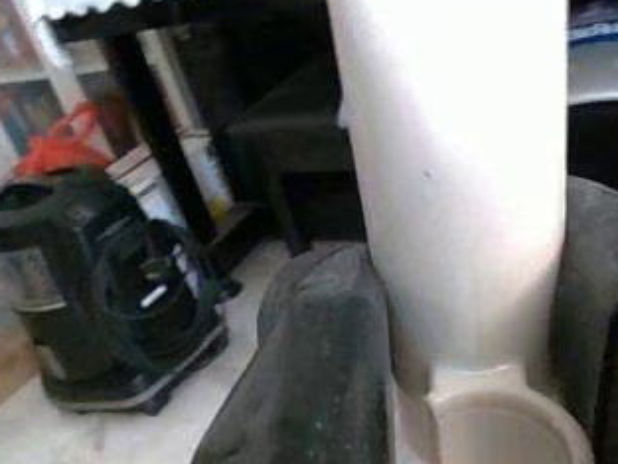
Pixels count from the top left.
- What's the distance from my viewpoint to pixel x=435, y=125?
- Close to 0.073 m.
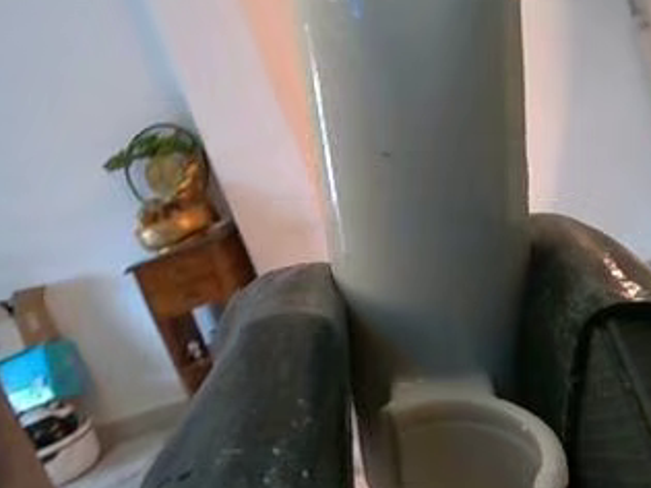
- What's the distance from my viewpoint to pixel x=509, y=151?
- Close to 0.079 m.
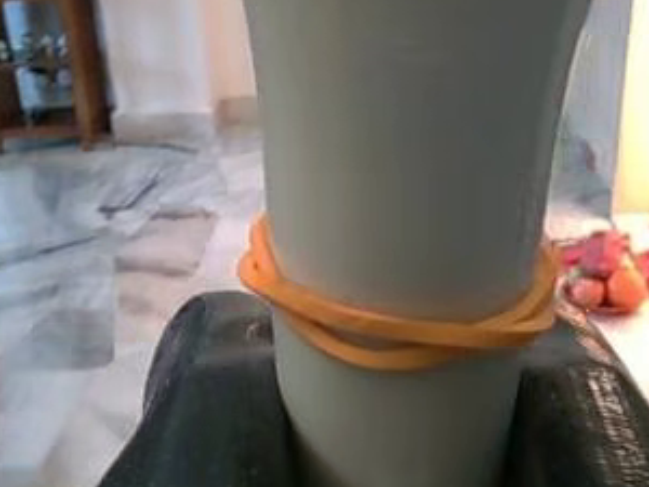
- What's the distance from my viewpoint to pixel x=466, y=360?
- Close to 0.066 m.
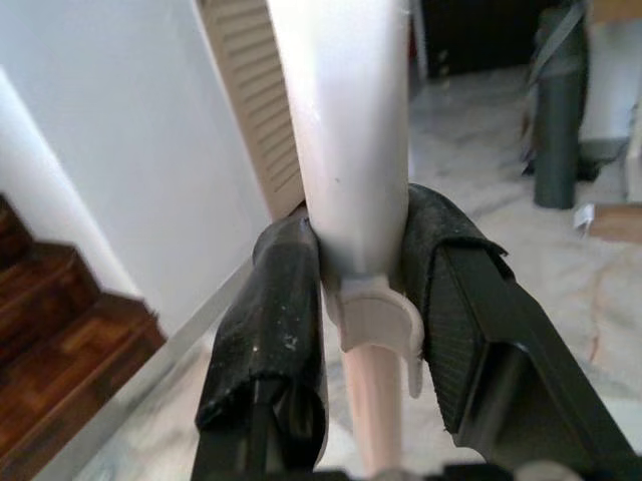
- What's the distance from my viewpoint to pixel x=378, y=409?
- Close to 0.121 m.
